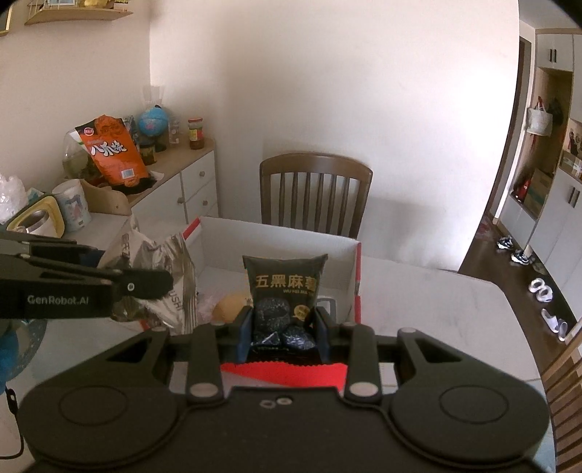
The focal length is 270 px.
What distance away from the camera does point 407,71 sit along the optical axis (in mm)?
789

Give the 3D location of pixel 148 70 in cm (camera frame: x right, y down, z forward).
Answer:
(-63.3, -83.6, 94.3)

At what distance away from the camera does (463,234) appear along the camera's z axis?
1.119 metres

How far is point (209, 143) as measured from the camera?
1.122m

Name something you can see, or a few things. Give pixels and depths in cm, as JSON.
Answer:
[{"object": "red-and-white cardboard box", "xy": [355, 269], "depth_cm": 38.3}, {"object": "black snack pouch", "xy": [284, 291], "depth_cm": 13.9}, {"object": "white table", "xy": [437, 309], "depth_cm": 43.5}]

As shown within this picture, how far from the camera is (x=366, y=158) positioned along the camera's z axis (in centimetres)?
103.9

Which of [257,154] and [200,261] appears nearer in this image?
[200,261]

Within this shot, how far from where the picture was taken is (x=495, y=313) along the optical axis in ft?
1.378

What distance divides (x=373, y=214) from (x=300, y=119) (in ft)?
1.728

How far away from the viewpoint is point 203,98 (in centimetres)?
101.1

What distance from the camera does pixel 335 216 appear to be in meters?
1.167

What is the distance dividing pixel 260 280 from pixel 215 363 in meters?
0.077

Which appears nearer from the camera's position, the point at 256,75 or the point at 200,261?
the point at 200,261

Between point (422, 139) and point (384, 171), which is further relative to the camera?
point (384, 171)

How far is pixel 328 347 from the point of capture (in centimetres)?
9.6

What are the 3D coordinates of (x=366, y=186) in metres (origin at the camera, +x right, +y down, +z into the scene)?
(0.330, -0.250, 1.034)

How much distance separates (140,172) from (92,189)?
0.160m

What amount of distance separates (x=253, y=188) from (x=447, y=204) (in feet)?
2.963
